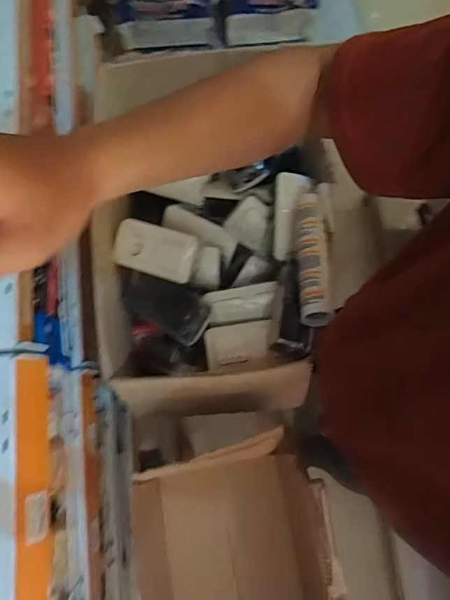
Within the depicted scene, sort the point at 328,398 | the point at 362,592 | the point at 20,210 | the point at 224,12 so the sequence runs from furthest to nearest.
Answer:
the point at 224,12, the point at 362,592, the point at 328,398, the point at 20,210

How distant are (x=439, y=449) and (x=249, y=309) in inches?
17.21

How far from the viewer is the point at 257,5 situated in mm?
1596

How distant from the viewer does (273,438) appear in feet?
2.02

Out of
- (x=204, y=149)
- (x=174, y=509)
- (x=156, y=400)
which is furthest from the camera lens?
(x=174, y=509)

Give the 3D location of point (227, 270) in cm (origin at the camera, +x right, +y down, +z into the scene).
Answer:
(0.5, -5.7, 82.3)

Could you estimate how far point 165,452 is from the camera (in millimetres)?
1324

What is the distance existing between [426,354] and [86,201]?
0.28 meters

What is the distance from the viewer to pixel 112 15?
1.59 meters

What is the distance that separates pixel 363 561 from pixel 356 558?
0.02m

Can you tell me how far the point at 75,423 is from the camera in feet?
2.26

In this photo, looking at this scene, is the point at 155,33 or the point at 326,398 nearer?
the point at 326,398

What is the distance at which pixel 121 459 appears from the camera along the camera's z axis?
3.162 ft

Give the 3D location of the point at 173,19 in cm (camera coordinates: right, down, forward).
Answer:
(-19.3, -105.2, 161.7)

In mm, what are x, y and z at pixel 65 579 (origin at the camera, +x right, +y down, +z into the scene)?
(-231, 404, 623)

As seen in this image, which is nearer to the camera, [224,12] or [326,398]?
[326,398]

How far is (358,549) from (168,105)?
162.2cm

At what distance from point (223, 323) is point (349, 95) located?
1.506 feet

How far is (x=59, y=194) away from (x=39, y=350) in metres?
0.35

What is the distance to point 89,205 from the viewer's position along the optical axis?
24.5 centimetres

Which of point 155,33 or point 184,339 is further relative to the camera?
point 155,33

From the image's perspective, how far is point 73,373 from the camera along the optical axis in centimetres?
70.4

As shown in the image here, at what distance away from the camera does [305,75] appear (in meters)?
0.34
